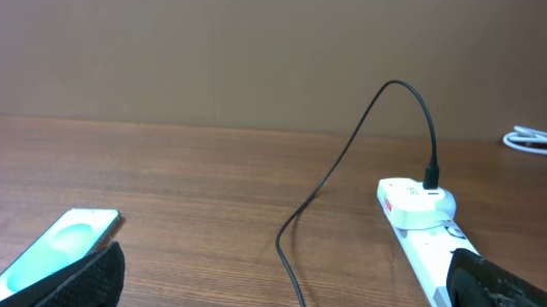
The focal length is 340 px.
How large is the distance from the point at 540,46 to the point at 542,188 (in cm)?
23.4

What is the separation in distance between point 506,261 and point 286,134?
1.291ft

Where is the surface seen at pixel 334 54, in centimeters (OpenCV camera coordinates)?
(10.7, -17.2, 57.3)

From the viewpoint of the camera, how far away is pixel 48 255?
0.353m

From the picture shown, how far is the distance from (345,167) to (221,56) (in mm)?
297

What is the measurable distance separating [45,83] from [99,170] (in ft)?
1.018

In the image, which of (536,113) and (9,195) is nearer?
(9,195)

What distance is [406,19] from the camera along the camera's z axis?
0.529 m

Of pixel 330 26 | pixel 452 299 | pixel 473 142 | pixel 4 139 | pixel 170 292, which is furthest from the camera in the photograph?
pixel 4 139

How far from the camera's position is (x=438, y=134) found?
0.610m

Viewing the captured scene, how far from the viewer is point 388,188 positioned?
386 mm

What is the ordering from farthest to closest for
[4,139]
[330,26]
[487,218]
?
[4,139], [330,26], [487,218]

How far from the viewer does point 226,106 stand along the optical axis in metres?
0.652

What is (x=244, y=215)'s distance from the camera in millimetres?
420

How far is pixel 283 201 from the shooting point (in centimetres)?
44.3

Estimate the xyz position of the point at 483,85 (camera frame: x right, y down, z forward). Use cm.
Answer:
(36.1, -11.7, 55.7)

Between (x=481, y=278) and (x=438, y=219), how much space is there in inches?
11.75

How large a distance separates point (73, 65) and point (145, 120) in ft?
0.561

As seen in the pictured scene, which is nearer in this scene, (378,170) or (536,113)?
(378,170)

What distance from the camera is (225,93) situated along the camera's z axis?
2.100ft

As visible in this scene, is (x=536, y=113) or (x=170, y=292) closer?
(x=170, y=292)

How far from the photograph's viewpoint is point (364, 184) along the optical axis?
0.479m

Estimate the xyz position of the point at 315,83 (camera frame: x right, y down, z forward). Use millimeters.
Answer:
(76, -127, 603)
